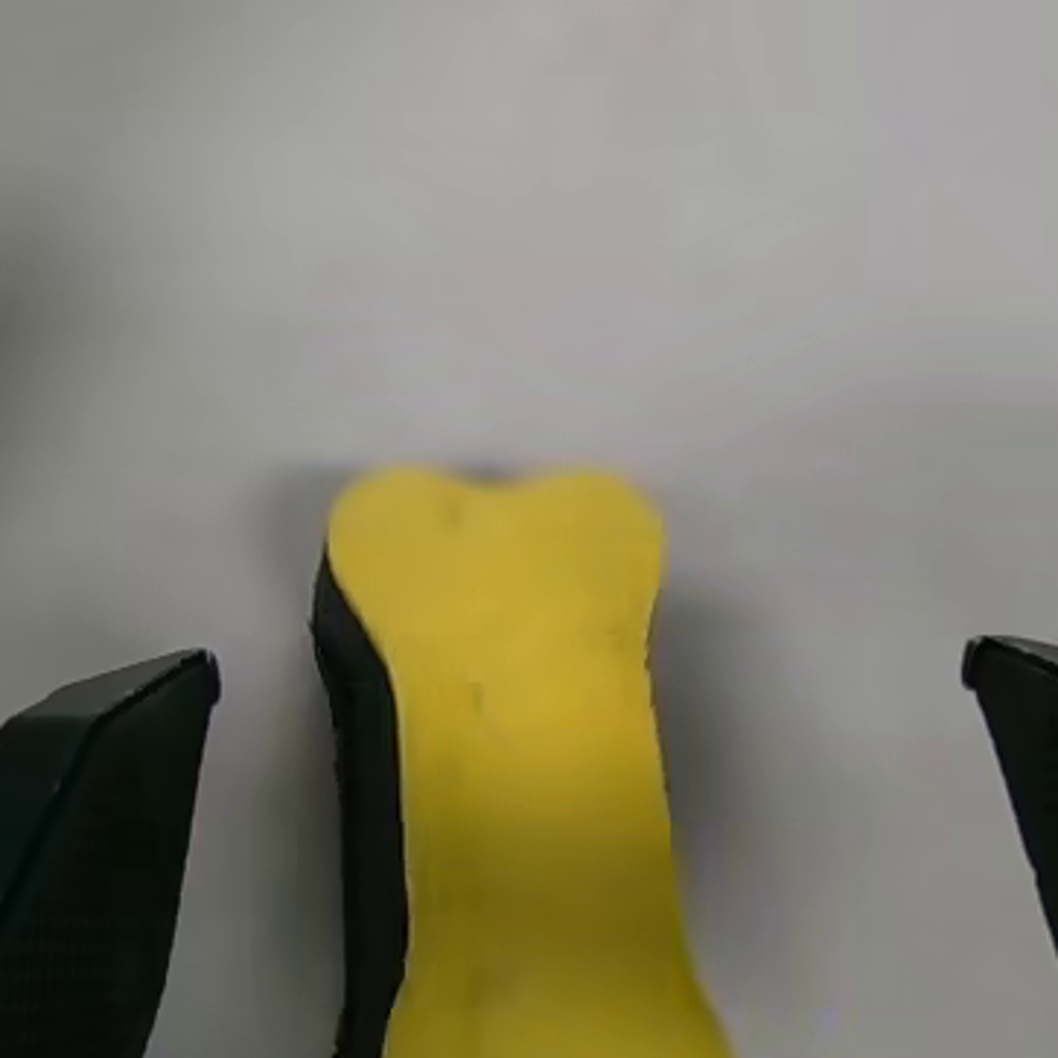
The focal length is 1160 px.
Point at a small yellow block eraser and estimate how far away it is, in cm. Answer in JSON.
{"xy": [514, 817], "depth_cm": 10.7}
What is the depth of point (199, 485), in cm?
12.6
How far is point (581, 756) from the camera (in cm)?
11.1
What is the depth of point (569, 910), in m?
0.10
